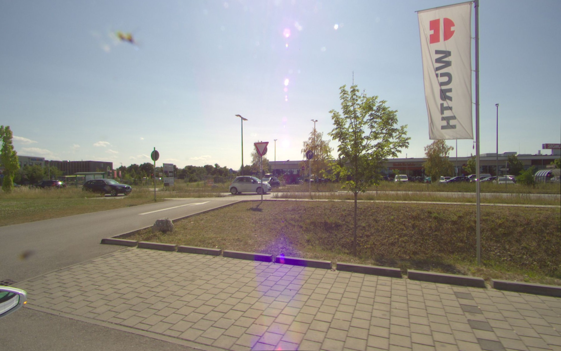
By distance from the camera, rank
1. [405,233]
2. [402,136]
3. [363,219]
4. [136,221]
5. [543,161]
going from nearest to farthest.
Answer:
[402,136]
[136,221]
[405,233]
[363,219]
[543,161]

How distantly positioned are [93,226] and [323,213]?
27.0ft

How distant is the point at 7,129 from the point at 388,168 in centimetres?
3218

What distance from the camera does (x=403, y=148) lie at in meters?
8.09

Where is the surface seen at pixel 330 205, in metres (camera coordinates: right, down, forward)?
(2.22, 1.04, 12.78)

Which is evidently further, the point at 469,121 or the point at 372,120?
the point at 469,121

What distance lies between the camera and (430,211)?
11211 millimetres

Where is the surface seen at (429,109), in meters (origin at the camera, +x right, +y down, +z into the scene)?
(4.96, -2.28, 9.59)

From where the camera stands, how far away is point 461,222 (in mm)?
10441

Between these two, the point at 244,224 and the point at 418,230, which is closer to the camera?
the point at 244,224

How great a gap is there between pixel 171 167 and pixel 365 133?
3459cm

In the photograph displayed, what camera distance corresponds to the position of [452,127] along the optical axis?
358 inches

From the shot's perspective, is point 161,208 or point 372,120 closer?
point 372,120

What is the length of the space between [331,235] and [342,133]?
13.0 feet

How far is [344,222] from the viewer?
11.5 metres

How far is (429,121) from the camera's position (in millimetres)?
9672

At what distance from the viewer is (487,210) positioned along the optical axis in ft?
35.1

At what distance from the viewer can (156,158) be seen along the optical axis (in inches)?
649

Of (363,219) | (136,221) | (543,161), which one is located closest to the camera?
(136,221)

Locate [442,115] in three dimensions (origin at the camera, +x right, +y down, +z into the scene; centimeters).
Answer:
(525, -202, 929)

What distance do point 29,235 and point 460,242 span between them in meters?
12.9

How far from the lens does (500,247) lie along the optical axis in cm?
928

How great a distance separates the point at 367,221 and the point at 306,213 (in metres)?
2.48
